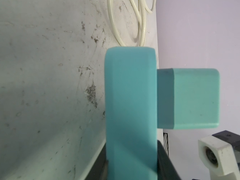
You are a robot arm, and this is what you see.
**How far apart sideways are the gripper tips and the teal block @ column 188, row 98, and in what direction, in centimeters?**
Close to 3.7 cm to the right.

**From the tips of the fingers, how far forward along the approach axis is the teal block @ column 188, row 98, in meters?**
That'd be 0.006 m.

